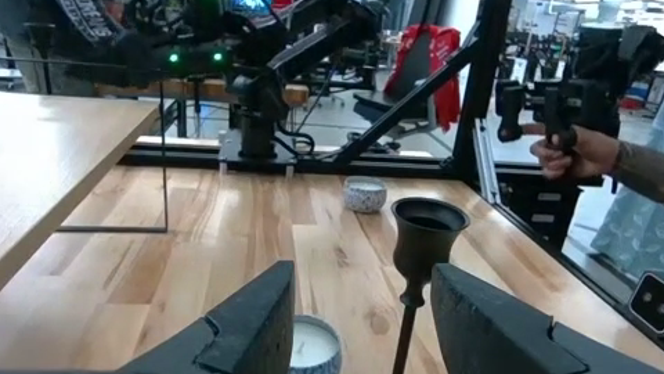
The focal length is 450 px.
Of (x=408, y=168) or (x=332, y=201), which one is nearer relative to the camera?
(x=332, y=201)

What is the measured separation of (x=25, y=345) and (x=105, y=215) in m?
0.241

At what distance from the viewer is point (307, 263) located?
48.2 centimetres

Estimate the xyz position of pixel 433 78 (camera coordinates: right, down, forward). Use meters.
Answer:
(0.167, -0.178, 0.750)

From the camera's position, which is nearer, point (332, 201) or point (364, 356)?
point (364, 356)

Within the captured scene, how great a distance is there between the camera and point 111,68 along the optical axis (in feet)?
1.862

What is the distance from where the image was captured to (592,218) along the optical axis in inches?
114.82

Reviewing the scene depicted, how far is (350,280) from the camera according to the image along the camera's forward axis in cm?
45.6

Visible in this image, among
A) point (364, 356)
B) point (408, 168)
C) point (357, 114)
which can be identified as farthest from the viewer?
point (357, 114)

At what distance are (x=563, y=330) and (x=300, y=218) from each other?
529mm

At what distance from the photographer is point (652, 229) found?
8.116ft

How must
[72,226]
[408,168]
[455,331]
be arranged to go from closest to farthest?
1. [455,331]
2. [72,226]
3. [408,168]

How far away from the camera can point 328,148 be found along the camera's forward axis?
83.8cm

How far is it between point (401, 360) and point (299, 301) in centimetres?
21.2

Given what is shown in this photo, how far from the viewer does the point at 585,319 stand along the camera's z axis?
16.89 inches

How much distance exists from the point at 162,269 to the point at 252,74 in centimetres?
35.7

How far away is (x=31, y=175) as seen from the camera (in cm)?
25.3

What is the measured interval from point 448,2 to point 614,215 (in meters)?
2.360

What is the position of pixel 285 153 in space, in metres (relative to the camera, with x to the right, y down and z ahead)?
(-0.081, -0.058, 0.790)

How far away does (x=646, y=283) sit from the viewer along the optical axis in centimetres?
41.6

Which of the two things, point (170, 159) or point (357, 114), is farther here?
point (357, 114)

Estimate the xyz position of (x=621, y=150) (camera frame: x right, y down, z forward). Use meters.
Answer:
(0.373, -0.047, 0.577)

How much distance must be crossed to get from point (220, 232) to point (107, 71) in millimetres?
264
